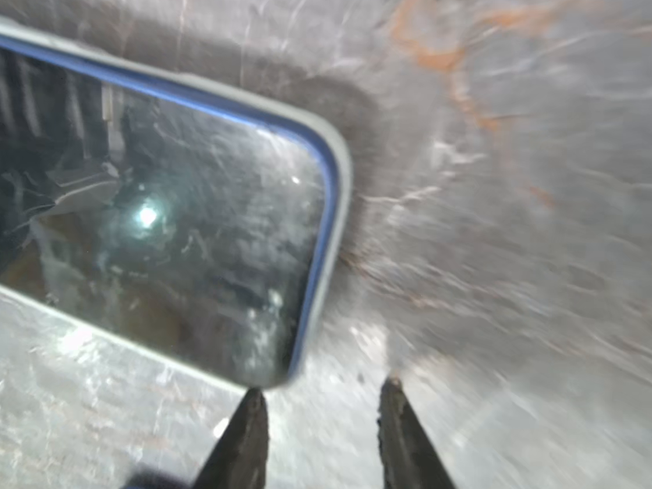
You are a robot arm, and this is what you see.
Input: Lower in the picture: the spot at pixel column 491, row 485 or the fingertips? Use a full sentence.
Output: The spot at pixel column 491, row 485 is lower in the picture.
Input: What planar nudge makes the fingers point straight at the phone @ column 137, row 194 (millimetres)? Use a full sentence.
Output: The lateral and vertical move bringing the gripper in line with the phone @ column 137, row 194 is 42 millimetres left and 44 millimetres up.
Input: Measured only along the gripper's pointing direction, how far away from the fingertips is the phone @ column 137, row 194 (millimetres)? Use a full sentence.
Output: Along the gripper's pointing direction, the phone @ column 137, row 194 lies ahead of the fingertips by 22 millimetres.
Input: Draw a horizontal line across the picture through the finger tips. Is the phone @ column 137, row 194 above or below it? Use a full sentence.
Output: In the picture, the phone @ column 137, row 194 is above the finger tips.
